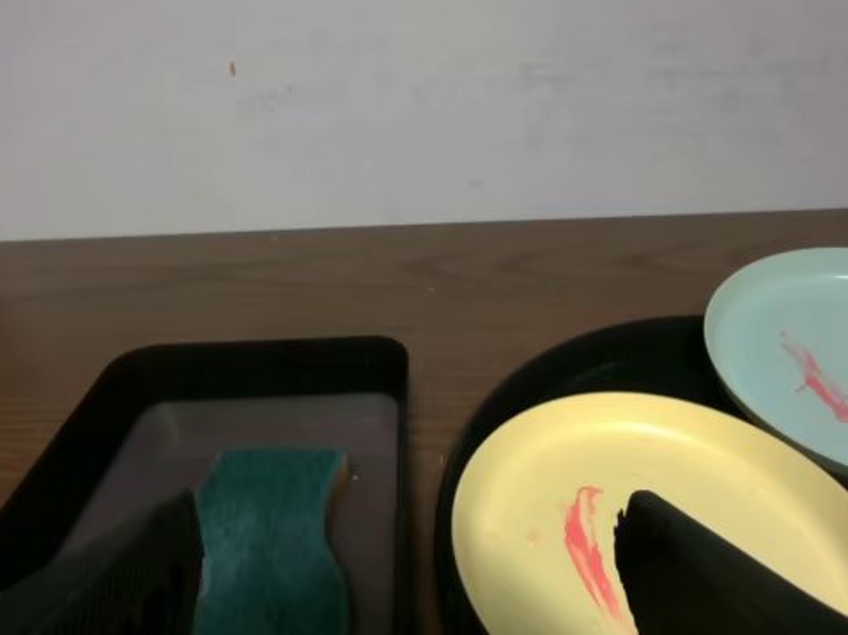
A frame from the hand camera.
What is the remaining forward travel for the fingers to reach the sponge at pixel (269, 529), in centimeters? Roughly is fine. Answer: 12 centimeters
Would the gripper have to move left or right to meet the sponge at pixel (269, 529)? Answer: left
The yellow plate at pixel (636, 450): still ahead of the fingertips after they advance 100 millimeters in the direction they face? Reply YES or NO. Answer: YES
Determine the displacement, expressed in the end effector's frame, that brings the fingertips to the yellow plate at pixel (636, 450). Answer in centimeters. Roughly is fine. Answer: right 12 centimeters, down 13 centimeters, forward 18 centimeters
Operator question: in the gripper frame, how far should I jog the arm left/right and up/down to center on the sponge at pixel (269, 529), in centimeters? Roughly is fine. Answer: left 6 centimeters, down 13 centimeters
